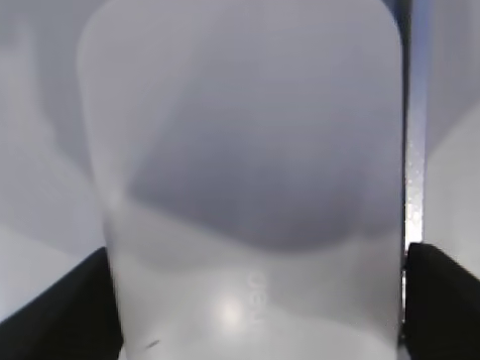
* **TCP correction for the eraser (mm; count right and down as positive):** (-3, -26)
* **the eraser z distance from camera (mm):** 101
